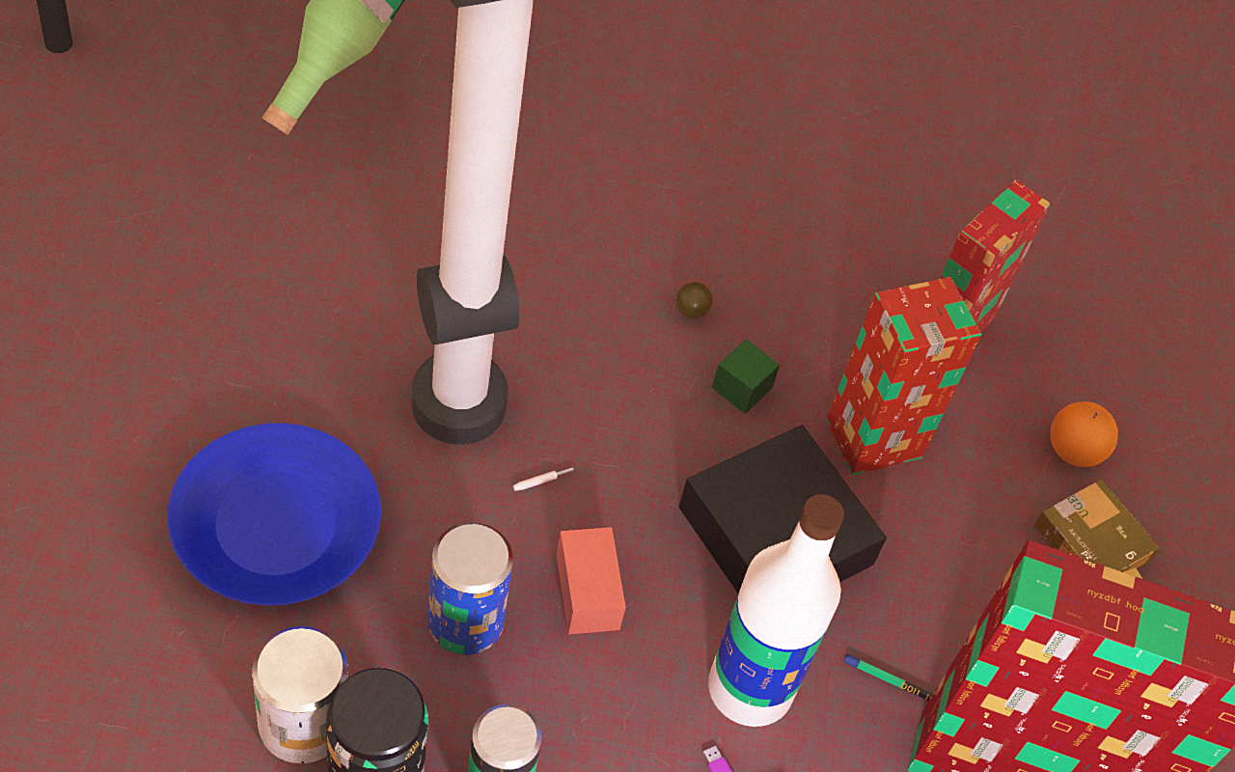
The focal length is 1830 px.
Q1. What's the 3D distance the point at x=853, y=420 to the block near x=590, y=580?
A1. Roughly 0.30 metres

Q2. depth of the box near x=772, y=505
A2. Roughly 1.64 metres

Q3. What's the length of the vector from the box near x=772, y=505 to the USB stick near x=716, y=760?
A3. Roughly 0.24 metres

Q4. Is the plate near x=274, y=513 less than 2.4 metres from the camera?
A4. Yes

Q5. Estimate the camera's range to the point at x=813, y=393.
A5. Roughly 1.78 metres

